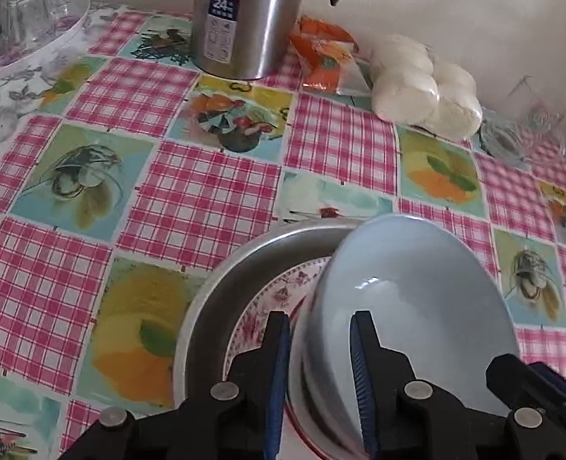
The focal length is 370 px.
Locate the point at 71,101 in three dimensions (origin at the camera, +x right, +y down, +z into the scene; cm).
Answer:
(-24.1, -14.3, 34.3)

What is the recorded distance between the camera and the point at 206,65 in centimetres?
40.4

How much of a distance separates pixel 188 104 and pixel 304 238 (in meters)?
0.218

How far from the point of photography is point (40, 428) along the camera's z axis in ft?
0.624

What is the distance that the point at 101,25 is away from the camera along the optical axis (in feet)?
1.413

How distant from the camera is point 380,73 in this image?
394 mm

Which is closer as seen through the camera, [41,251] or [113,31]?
[41,251]

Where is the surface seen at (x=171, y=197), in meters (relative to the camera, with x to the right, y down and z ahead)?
(-0.100, -0.029, 0.312)

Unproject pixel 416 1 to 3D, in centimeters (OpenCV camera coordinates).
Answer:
(19.0, -33.9, 43.5)

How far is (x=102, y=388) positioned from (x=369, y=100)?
433mm

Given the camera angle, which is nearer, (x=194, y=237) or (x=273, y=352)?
(x=273, y=352)

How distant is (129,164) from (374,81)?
301 mm

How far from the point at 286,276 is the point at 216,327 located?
0.057 meters

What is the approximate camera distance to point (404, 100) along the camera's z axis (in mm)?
387

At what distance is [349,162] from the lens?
0.372m

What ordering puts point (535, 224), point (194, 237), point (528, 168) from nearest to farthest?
point (194, 237) → point (535, 224) → point (528, 168)

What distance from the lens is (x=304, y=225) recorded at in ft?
0.846

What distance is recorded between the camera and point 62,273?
0.838 ft

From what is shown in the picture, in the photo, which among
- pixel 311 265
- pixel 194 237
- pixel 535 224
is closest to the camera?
pixel 311 265

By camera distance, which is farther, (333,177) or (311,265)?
(333,177)

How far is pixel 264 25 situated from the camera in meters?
0.358

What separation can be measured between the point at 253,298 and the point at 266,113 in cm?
23.7

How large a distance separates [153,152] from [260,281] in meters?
0.184
